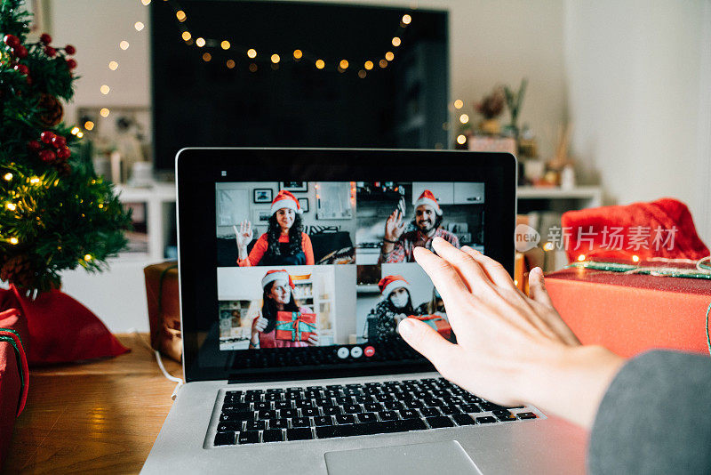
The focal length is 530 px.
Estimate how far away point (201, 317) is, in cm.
51.8
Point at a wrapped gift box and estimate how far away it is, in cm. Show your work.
Position in the image: (163, 309)
Edge pixels: (160, 263), (169, 357)
Size in pixels = √((169 - 160)² + (357 - 263)²) = 94 px
Physical size ≈ 10.6 cm
Distance from the camera = focal length · physical size / size in pixels = 530 · 10.6 / 94 = 59.8 cm
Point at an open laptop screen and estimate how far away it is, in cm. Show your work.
Position in the image: (324, 255)
Edge pixels: (183, 298), (514, 197)
Size in pixels = √((514 - 183)² + (298 - 197)²) = 346 px
Physical size ≈ 35.1 cm
Distance from the camera = focal length · physical size / size in pixels = 530 · 35.1 / 346 = 53.8 cm
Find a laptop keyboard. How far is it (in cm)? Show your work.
Position in the image: (355, 410)
Edge pixels: (219, 421), (533, 413)
Size in pixels = √((533 - 219)² + (421 - 413)²) = 314 px
Physical size ≈ 27.0 cm
Distance from the camera = focal length · physical size / size in pixels = 530 · 27.0 / 314 = 45.6 cm
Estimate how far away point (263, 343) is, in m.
0.526
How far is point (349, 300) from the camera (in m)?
0.540
